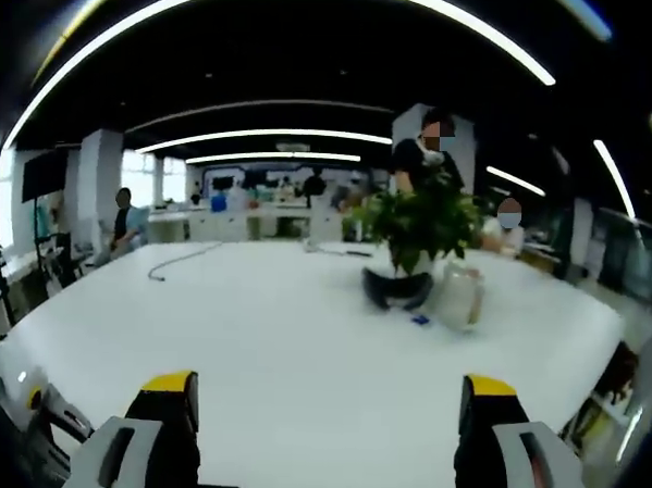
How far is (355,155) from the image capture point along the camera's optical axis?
205.04 inches

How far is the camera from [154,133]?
12.193 feet

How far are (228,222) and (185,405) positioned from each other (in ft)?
9.487

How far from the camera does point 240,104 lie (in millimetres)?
3335

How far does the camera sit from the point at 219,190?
17.506 feet

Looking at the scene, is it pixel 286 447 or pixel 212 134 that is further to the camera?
pixel 212 134

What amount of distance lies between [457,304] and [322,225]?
2490 millimetres

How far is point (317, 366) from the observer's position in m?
0.314

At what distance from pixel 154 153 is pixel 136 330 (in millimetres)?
6133

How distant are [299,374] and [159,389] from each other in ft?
0.890

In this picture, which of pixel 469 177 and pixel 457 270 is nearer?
pixel 457 270

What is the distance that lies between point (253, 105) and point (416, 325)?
14.305ft

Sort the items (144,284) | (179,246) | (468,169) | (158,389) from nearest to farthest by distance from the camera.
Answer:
(158,389), (144,284), (179,246), (468,169)

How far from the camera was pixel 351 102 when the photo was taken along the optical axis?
132.13 inches

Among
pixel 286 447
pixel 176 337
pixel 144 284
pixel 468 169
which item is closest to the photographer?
pixel 286 447

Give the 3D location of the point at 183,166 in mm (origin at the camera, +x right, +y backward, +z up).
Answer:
(-3788, -5085, 2166)

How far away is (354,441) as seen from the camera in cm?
18.3

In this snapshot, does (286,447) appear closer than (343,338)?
Yes

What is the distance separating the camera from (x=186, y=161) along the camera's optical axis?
16.519ft

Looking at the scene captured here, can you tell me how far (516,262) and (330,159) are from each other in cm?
482.9

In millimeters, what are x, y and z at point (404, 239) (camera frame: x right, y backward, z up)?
(186, -528, 12)

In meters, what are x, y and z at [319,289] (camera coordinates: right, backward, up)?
(-0.018, -0.608, -0.122)

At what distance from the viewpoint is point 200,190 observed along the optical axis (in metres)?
5.277
